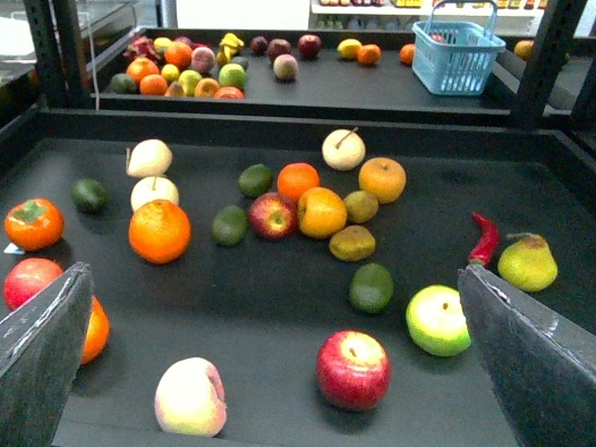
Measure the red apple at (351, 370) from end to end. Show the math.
Real size ≈ 8.1 cm
Edges: (316, 370), (390, 370)
Size in pixels = 390 - 316 = 74 px
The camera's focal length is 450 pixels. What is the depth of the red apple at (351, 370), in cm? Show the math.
Distance from the camera = focal length · real size / size in pixels = 450 · 8.1 / 74 = 49.3 cm
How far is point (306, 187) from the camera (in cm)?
83.7
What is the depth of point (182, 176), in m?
0.953
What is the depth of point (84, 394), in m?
0.532
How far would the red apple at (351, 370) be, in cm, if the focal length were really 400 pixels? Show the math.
Distance from the camera = focal length · real size / size in pixels = 400 · 8.1 / 74 = 43.8 cm
